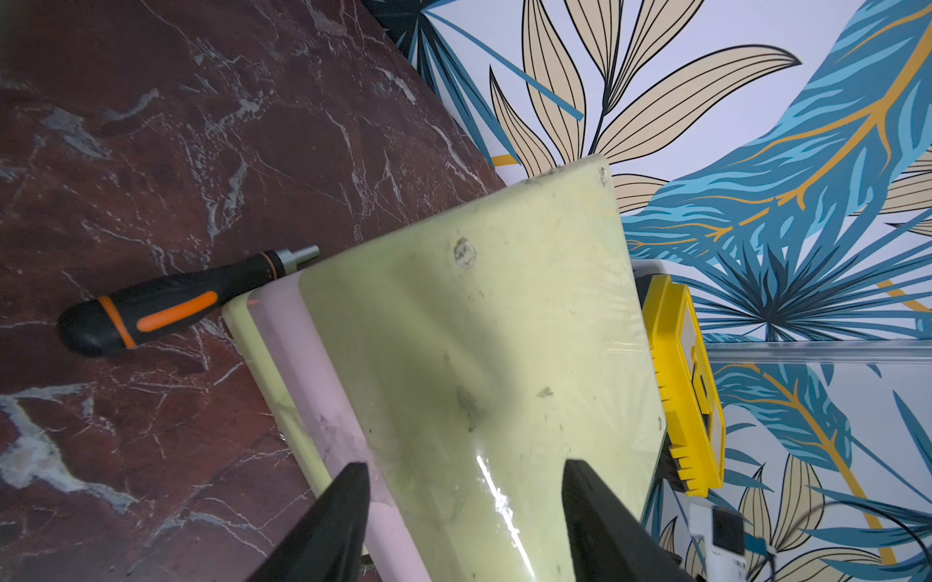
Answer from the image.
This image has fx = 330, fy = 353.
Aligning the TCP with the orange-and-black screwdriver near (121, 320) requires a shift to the left.
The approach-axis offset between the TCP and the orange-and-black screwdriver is 10 centimeters.
